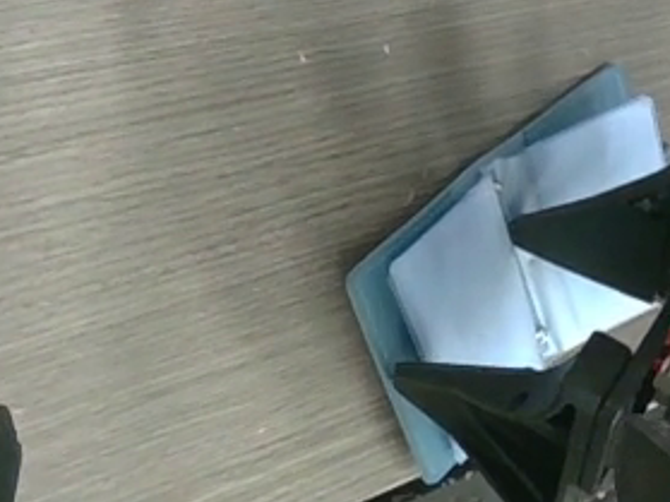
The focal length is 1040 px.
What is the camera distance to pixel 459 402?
1.131 feet

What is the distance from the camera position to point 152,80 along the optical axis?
0.318 meters

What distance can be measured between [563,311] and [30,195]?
225 millimetres

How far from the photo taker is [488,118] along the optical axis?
1.309 feet

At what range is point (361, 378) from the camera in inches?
15.43

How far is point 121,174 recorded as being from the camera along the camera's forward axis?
318 mm

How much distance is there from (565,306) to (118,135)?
20.3cm

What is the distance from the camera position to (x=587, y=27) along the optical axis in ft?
1.372

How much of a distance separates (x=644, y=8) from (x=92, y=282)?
0.258 meters

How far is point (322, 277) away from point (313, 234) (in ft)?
0.055

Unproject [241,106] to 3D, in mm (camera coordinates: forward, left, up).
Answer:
(337, 30, 46)

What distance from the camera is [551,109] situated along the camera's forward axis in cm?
41.2

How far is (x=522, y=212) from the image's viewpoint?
40.4 cm

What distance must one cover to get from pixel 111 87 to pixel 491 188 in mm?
151

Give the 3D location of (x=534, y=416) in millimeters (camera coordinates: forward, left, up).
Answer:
(303, -58, -49)

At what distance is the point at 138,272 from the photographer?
0.329 m

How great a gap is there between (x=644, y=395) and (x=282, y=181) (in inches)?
5.54

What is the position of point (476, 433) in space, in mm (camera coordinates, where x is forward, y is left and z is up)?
(351, -48, -62)
